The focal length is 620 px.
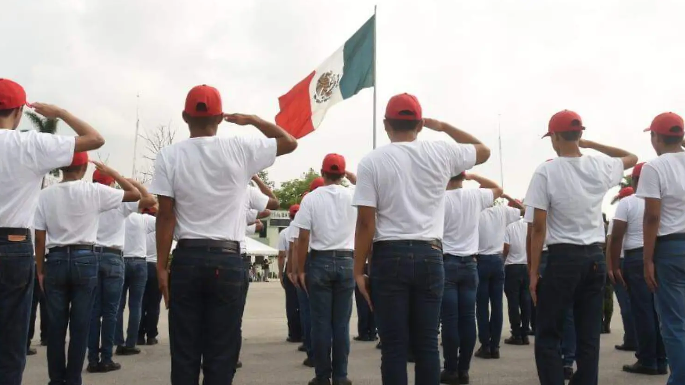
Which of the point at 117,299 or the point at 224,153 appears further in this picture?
the point at 117,299

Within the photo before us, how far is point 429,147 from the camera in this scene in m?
4.16

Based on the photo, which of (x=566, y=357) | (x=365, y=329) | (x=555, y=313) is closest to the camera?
(x=555, y=313)

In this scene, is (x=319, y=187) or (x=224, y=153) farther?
(x=319, y=187)

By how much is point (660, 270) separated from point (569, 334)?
2.13m

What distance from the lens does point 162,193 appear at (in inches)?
150

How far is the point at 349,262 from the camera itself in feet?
20.9

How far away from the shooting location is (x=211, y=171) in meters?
3.82

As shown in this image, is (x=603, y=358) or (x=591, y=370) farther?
(x=603, y=358)

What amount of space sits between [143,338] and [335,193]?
465 centimetres

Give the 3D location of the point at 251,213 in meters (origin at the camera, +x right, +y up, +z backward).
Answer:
(-1.11, -0.25, -7.55)

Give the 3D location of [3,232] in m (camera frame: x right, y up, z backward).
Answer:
(-2.09, -0.25, -3.82)

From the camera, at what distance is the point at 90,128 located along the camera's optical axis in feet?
13.1

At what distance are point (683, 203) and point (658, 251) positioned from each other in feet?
1.37

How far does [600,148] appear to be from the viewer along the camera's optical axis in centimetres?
496

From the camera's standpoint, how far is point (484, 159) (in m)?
4.33

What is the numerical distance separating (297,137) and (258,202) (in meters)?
4.88

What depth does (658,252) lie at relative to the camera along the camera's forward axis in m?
4.85

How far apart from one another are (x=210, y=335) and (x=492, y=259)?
500cm

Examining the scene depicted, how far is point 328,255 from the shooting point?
632 cm

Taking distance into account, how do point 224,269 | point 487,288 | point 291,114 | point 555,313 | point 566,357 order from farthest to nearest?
point 291,114 → point 487,288 → point 566,357 → point 555,313 → point 224,269

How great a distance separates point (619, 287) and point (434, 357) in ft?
17.1

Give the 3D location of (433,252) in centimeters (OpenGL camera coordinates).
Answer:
(60, -40, -406)
